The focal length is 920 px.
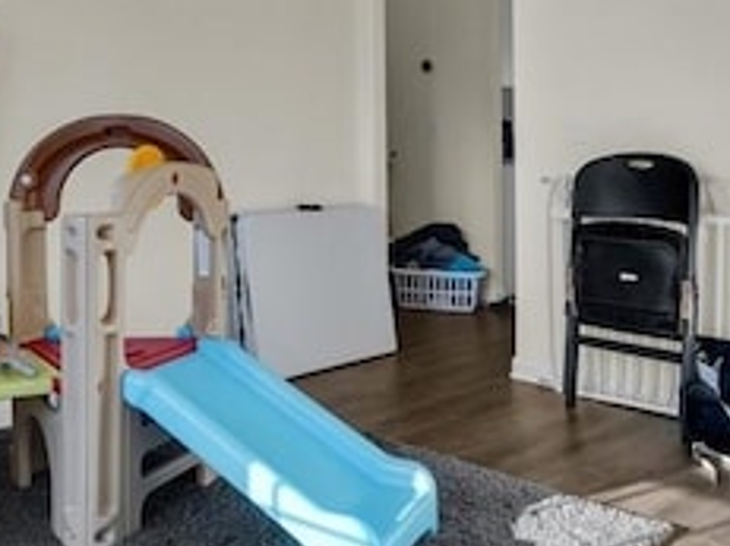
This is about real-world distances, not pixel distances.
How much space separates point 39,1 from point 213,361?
5.53 ft

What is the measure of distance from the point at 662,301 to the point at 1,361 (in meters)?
2.43

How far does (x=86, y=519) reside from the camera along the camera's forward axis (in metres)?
2.58

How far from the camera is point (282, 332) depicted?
4370 millimetres

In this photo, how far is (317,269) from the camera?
454cm

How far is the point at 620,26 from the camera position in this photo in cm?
392

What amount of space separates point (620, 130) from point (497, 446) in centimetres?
144

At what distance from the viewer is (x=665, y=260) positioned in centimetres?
370

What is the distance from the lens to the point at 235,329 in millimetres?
4318

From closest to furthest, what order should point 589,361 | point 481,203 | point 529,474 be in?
point 529,474, point 589,361, point 481,203

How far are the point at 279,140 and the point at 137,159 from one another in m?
1.69

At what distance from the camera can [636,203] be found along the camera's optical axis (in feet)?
12.4

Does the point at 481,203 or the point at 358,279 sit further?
the point at 481,203

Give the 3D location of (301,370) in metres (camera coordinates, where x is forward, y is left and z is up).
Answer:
(4.42, 0.32, -0.44)

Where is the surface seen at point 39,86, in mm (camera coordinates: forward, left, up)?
(3516, 1322, 752)

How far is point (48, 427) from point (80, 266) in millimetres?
519

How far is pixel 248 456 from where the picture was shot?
248cm

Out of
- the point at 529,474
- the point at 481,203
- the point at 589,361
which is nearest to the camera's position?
the point at 529,474

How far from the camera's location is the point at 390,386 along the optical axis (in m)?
4.27

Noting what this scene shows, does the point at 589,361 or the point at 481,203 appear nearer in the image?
the point at 589,361

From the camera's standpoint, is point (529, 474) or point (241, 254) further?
point (241, 254)

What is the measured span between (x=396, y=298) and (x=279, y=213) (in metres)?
1.62

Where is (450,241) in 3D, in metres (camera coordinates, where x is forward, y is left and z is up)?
(6.01, -0.52, 0.23)
